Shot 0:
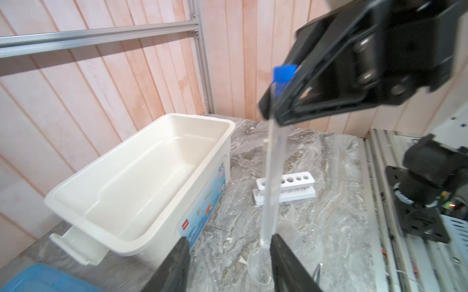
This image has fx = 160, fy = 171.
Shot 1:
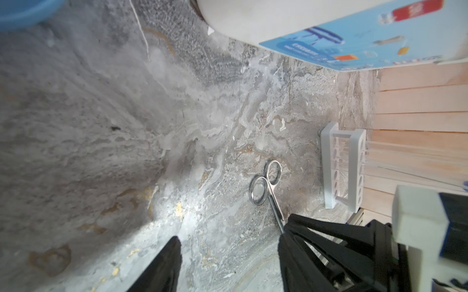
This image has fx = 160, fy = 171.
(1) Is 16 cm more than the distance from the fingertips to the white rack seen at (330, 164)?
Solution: No.
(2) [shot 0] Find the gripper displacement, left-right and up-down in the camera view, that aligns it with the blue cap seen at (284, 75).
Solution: Right 4.1 cm, up 8.0 cm.
